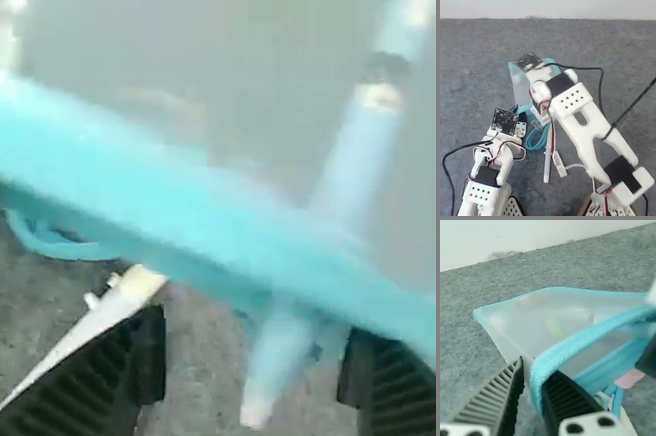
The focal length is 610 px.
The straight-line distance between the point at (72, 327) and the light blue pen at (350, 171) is 5.4 inches.
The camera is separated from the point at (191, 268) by 5.3 inches.
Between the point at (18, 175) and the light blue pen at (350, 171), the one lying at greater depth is the light blue pen at (350, 171).
